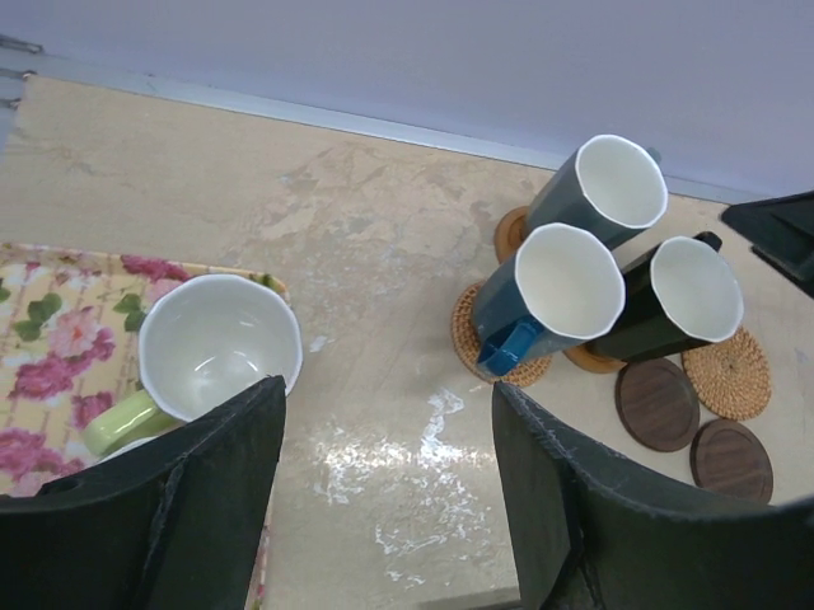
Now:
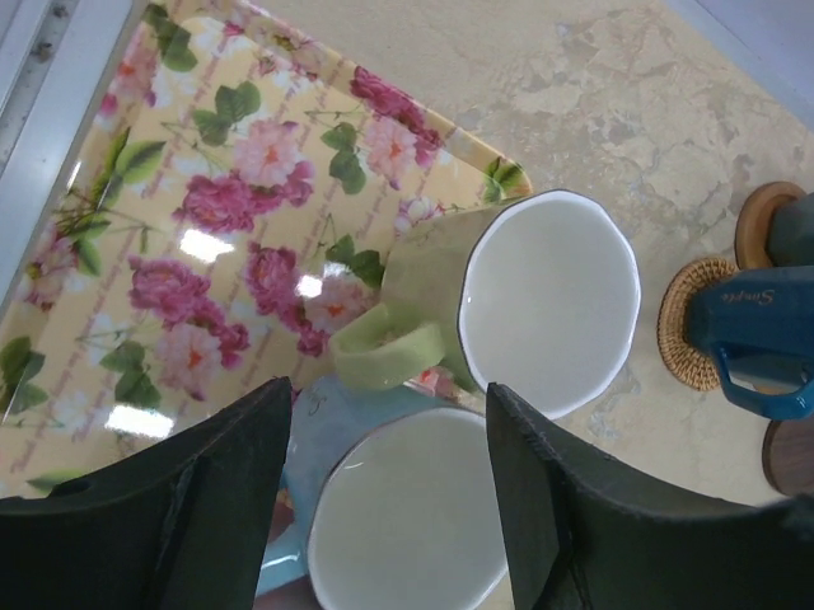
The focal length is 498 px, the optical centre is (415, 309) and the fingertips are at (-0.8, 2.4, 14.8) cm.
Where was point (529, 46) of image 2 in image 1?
[261, 197]
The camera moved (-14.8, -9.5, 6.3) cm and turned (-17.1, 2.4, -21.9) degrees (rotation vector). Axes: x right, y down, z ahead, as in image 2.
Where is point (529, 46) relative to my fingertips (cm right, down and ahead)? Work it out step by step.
Same point in image 1: (261, 197)
Lens distortion: small
Corrected for the turn = (261, 197) rotated by (17.1, -2.4, 21.9) degrees = (307, -40)
Disparity in x = 307 - 529 = -222 px
Pixels from centre = 307 - 415 = -108 px
Depth = (focal length * move right - pixels from centre * move ahead) / disparity = (498 * (-14.8) - (-108) * 6.3) / (-222) = (-7370.4 - (-680.4)) / (-222) = -6690 / (-222) = 30.1 cm
Right of the camera ~ 7.0 cm
Down from the camera ~ -16.1 cm
Offset = (right, down, depth) - fingertips = (7.0, -16.1, 30.1) - (-0.8, 2.4, 14.8) = (7.8, -18.5, 15.3) cm
Between the fingers? no
